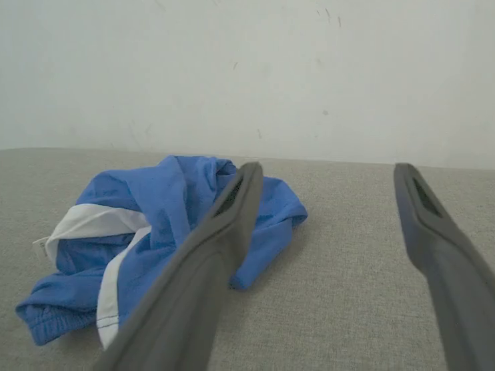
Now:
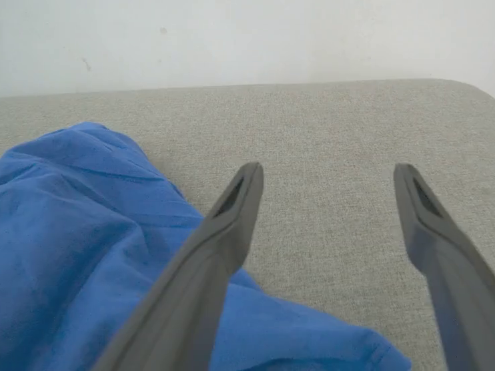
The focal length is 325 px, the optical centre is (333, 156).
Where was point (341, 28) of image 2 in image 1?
[484, 119]
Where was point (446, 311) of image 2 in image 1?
on the gripper
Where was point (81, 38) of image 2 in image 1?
[262, 115]
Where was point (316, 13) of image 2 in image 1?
[461, 106]
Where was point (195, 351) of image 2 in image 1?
on the gripper
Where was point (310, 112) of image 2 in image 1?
[464, 198]
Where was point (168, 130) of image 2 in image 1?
[339, 200]
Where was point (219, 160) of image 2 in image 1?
[390, 234]
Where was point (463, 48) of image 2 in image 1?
out of view
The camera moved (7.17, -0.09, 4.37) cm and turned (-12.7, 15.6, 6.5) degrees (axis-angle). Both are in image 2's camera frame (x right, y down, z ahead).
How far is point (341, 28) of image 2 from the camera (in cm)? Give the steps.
Same point in image 1: (484, 119)
Lens distortion: small
Corrected for the turn = (484, 119) rotated by (12.7, -15.6, -6.5) degrees = (382, 37)
Shift in x = 382 - 341 = 41 px
Pixels from centre = 382 - 333 = 49 px
Depth = (focal length · move right - pixels from centre · move ahead) / shift = (325 · 7.17 - 49 · 4.37) / 41 = (2330.25 - 214.13) / 41 = 2116.12 / 41 = 51.6 cm
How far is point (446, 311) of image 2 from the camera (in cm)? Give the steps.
Same point in image 1: it moves with the camera, so can't triangulate
Depth by eye ≈ 7.0 cm
